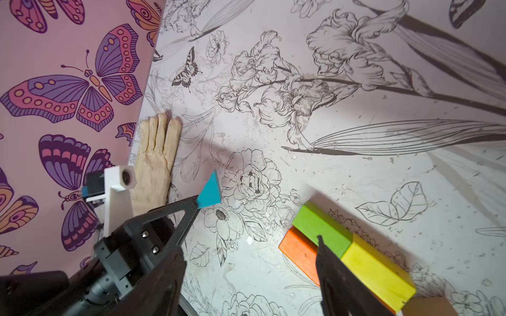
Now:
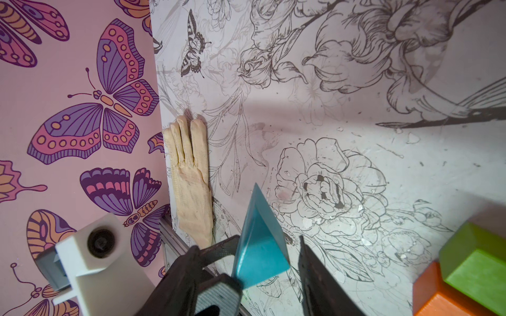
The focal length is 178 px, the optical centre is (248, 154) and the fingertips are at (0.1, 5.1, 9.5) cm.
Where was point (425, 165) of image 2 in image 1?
[297, 170]
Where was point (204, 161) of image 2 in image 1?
[172, 152]
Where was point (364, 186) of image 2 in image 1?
[271, 180]
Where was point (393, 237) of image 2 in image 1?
[280, 210]
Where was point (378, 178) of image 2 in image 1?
[278, 175]
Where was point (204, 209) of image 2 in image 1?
[160, 192]
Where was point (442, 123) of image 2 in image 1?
[305, 151]
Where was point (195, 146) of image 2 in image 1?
[168, 139]
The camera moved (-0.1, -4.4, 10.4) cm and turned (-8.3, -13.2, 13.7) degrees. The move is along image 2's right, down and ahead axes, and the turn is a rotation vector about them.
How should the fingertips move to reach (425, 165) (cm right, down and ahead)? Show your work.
In image 1: (297, 170)
Lens distortion: small
Without the rotation = (297, 170) rotated by (8.3, 13.2, -13.7) degrees = (344, 126)
Parallax in x = 344 - 425 = -81 px
Pixels from centre = 344 - 248 = 96 px
Depth = (focal length × move right - pixels from centre × move ahead) / parallax = (178 × (-0.1) - 96 × 10.4) / (-81) = (-17.8 - 998.4) / (-81) = -1016.2 / (-81) = 12.5 cm
Right of the camera = (x - centre x) × depth / focal length = (425 - 248) × 12.5 / 178 = 12.4 cm
Down from the camera = (y - centre y) × depth / focal length = (165 - 154) × 12.5 / 178 = 0.8 cm
From the fingertips = (right, down, depth) - fingertips = (12.4, 0.8, 12.5) - (0.1, 5.1, 9.5) = (12.3, -4.3, 3.0) cm
Is that point where the fingertips would close? no
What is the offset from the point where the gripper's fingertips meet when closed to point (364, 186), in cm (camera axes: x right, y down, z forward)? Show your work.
In image 1: (271, 180)
Lens distortion: small
Without the rotation = (271, 180) rotated by (8.3, 13.2, -13.7) degrees = (317, 143)
Parallax in x = 317 - 364 = -47 px
Pixels from centre = 317 - 248 = 69 px
Depth = (focal length × move right - pixels from centre × move ahead) / parallax = (178 × (-0.1) - 69 × 10.4) / (-47) = (-17.8 - 717.6) / (-47) = -735.4 / (-47) = 15.6 cm
Right of the camera ≈ 10.2 cm
Down from the camera ≈ 2.6 cm
From the fingertips = (right, down, depth) - fingertips = (10.2, 2.6, 15.6) - (0.1, 5.1, 9.5) = (10.1, -2.5, 6.1) cm
Is that point where the fingertips would close? no
